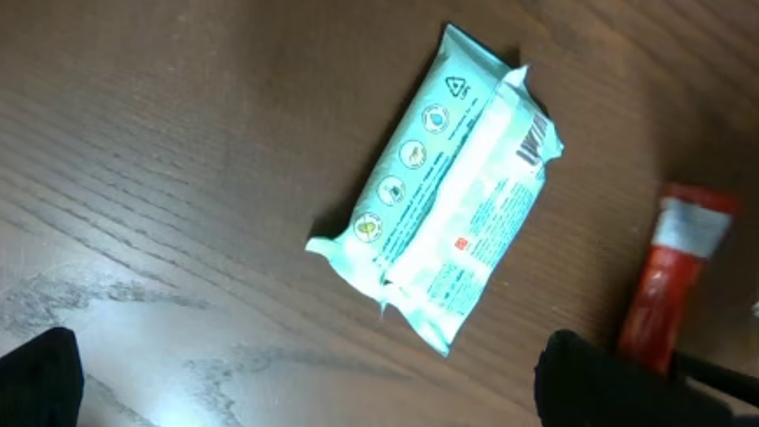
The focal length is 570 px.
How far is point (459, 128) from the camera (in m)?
0.253
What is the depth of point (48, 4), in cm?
24.8
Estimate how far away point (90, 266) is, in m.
0.262
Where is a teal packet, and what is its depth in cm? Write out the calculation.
Location: (459, 177)
Opposite edges: (377, 299), (525, 68)
Apparent size = sqrt((525 - 377)^2 + (299 - 68)^2) = 274 px
True size: about 12.8 cm
Depth = focal length * true size / apparent size = 570 * 12.8 / 274 = 26.6 cm
